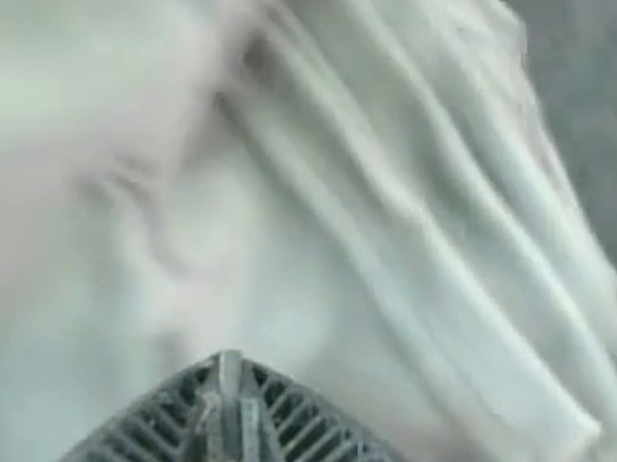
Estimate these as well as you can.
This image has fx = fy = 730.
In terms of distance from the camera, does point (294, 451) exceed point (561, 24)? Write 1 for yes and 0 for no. 0
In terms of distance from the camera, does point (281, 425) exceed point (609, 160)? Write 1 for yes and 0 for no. 0
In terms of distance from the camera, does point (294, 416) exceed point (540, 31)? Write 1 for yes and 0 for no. 0
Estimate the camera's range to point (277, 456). 11.0 centimeters
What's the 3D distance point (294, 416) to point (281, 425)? 0.4 centimeters
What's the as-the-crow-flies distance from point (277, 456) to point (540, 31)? 13.4 centimeters
